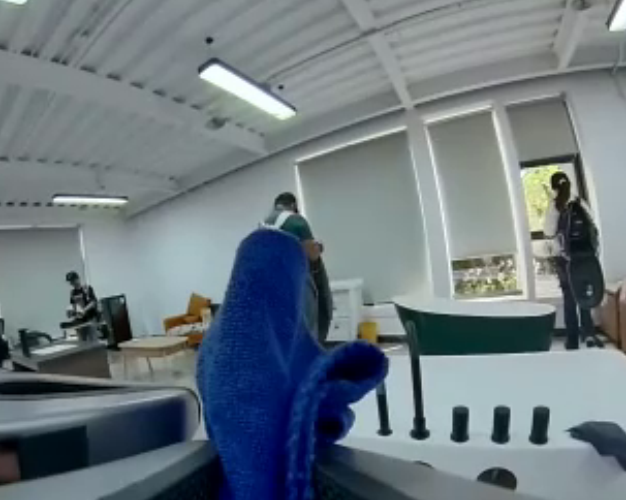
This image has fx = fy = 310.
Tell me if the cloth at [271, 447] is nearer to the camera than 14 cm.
Yes

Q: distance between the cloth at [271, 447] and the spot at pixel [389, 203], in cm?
~395.3 cm

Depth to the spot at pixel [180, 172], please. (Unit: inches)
~183.6 in

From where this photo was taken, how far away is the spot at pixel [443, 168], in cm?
~361.8 cm

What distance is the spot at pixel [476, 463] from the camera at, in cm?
~65.7 cm

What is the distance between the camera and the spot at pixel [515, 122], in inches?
~126.8 in

